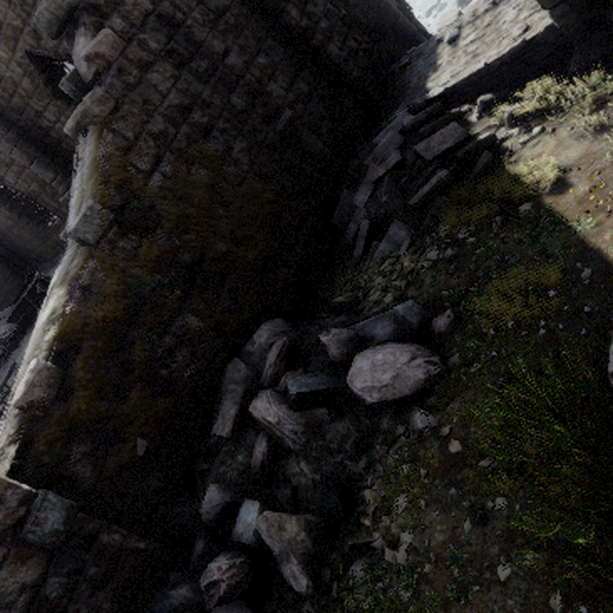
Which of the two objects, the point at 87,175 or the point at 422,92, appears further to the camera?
the point at 422,92

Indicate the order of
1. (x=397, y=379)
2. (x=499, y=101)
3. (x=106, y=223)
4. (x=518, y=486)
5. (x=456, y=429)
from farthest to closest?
(x=499, y=101), (x=106, y=223), (x=397, y=379), (x=456, y=429), (x=518, y=486)

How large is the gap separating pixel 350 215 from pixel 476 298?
363 cm

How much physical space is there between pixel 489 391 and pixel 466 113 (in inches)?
201

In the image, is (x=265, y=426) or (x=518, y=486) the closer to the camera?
(x=518, y=486)

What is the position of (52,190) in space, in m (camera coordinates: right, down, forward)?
(-8.74, -4.03, 17.55)

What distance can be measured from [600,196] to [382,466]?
359 centimetres

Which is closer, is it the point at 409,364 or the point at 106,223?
the point at 409,364

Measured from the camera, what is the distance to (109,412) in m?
6.19

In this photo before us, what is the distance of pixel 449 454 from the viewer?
4986 millimetres

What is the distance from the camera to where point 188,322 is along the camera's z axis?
7162 millimetres

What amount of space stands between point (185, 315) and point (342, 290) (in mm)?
2374

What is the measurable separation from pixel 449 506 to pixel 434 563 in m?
0.46

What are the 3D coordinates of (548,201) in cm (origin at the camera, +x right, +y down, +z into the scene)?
(274, -122, 627)

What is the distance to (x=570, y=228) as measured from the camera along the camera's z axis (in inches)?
227

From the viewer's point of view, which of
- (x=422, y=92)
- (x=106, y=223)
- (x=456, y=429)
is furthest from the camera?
(x=422, y=92)

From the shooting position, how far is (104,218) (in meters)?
6.66

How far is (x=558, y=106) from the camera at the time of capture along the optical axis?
7.25 meters

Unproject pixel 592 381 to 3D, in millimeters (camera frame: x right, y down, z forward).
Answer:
(2065, 522, 4134)

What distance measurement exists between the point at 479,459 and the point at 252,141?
5.92 metres

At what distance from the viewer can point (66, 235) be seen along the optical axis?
6854 mm

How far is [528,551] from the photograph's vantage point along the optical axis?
3.96 meters

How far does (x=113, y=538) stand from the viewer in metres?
5.77
